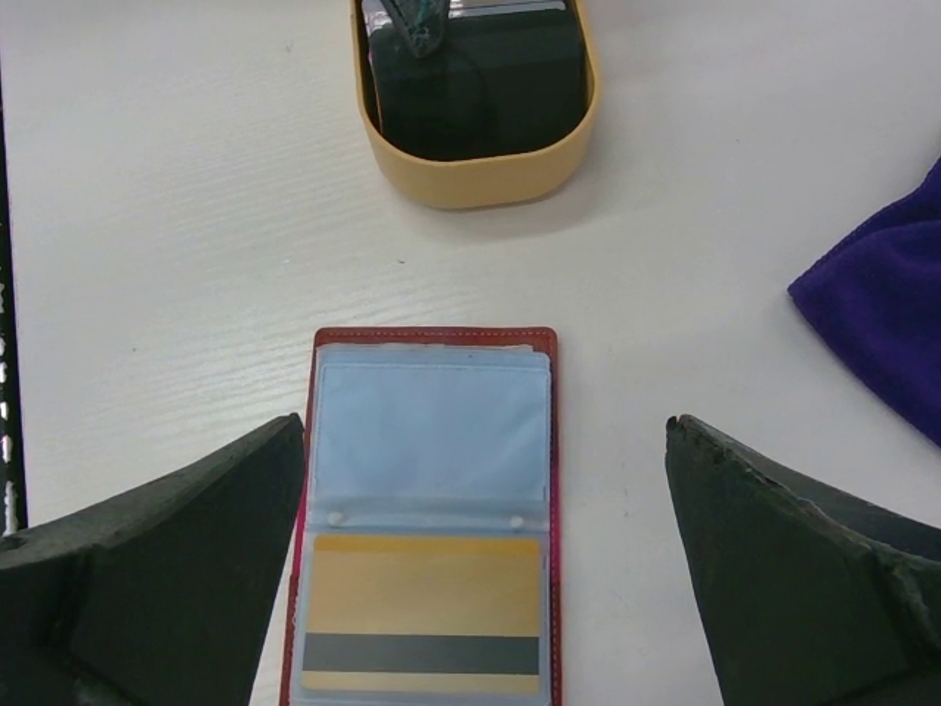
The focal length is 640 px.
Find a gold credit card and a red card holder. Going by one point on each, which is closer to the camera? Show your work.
Gold credit card: at (425, 603), depth ≈ 23.3 cm
Red card holder: at (443, 337), depth ≈ 27.2 cm
Depths: 23.3 < 27.2
Answer: gold credit card
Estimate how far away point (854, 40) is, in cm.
32.0
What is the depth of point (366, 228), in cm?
29.1
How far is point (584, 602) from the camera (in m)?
0.244
